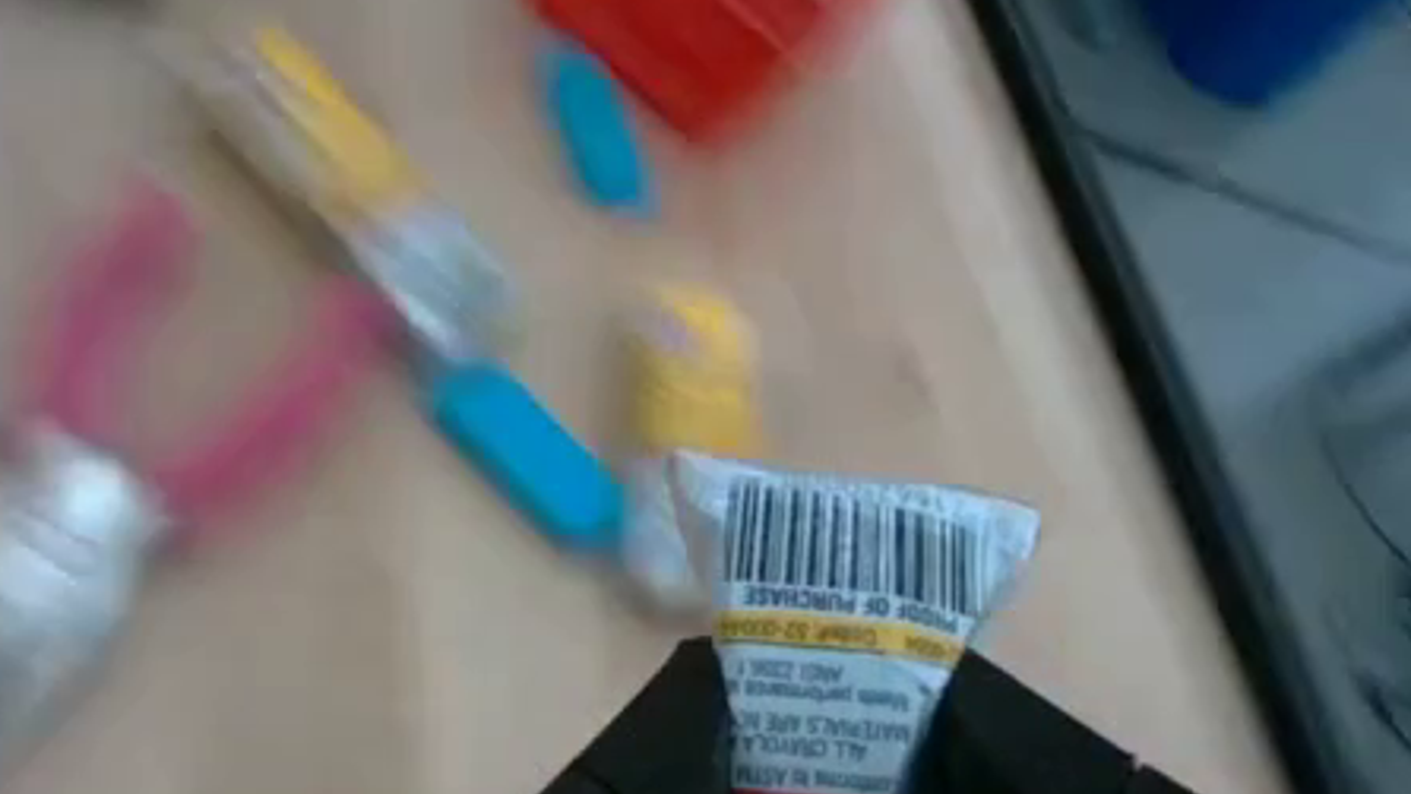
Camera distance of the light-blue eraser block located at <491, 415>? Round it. Around 10 inches.
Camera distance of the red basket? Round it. Around 12 inches.
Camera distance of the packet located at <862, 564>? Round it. Around 4 inches.
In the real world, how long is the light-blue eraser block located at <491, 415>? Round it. Around 2 inches.
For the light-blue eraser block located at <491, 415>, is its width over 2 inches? Nope.
